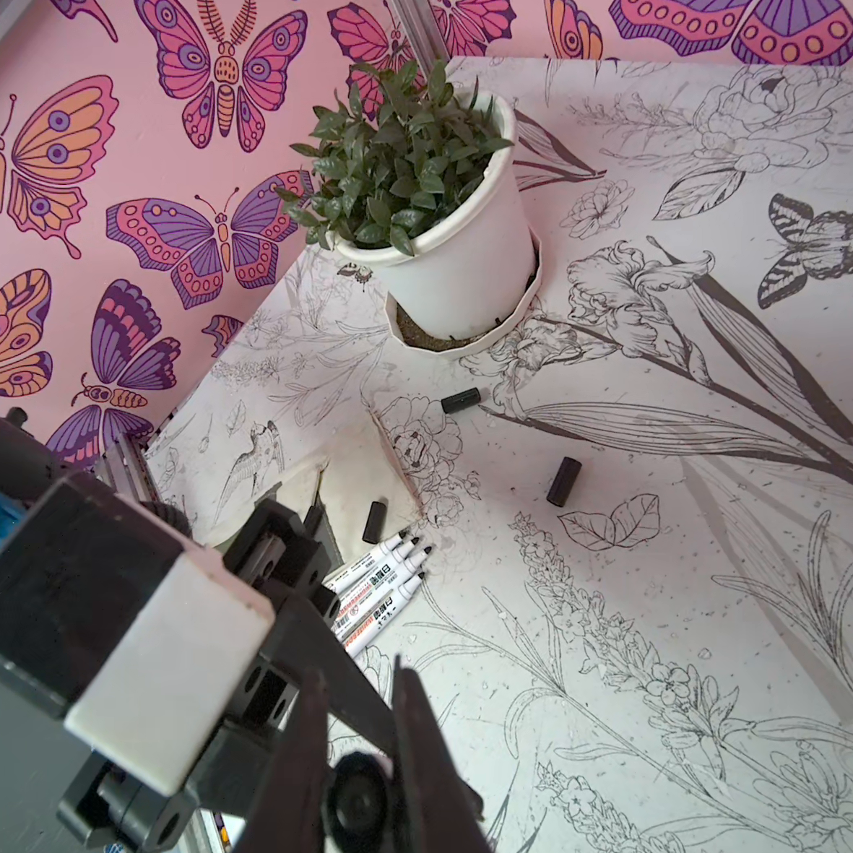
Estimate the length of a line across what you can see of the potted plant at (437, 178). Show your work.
Actual span: about 15.6 cm
Edge pixels: (369, 268), (498, 98)
Span in pixels = sqrt((498 - 369)^2 + (268 - 98)^2) = 213 px
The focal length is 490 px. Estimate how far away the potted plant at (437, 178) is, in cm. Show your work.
Distance from the camera = focal length * actual span / span in pixels = 490 * 15.6 / 213 = 35.9 cm
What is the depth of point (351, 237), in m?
0.399
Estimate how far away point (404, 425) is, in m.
0.479
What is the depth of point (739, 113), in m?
0.422
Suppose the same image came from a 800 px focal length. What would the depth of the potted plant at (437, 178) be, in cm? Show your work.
Distance from the camera = focal length * actual span / span in pixels = 800 * 15.6 / 213 = 58.6 cm
